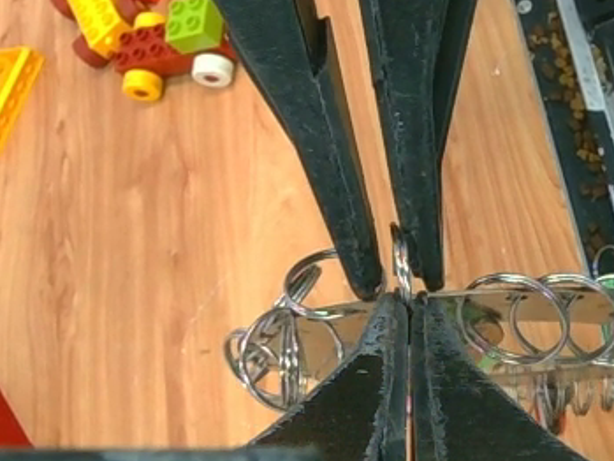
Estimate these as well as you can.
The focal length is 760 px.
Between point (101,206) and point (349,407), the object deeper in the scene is point (101,206).
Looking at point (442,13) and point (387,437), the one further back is point (442,13).
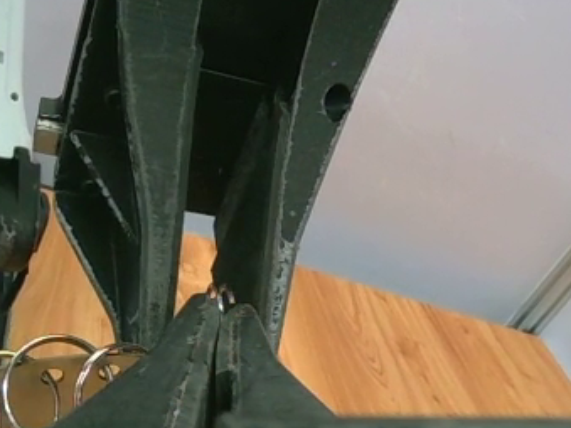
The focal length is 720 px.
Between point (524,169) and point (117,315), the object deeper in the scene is point (524,169).
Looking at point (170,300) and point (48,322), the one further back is point (48,322).
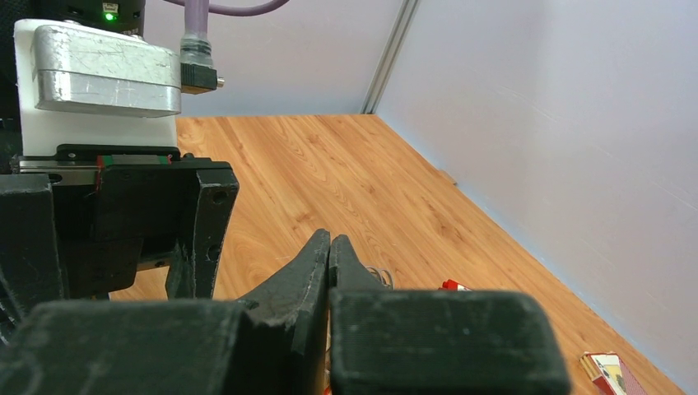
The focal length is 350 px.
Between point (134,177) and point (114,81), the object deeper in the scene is point (134,177).
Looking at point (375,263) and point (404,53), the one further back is point (404,53).
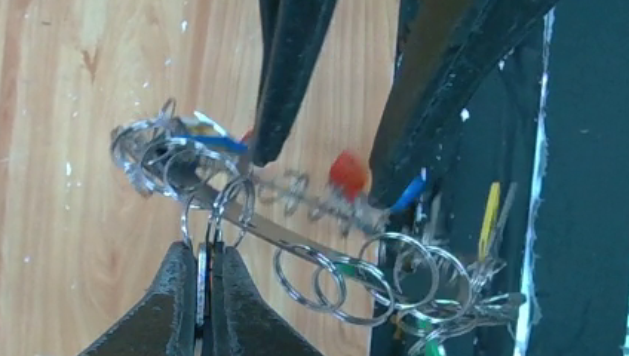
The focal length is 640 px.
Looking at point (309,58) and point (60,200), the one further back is point (60,200).
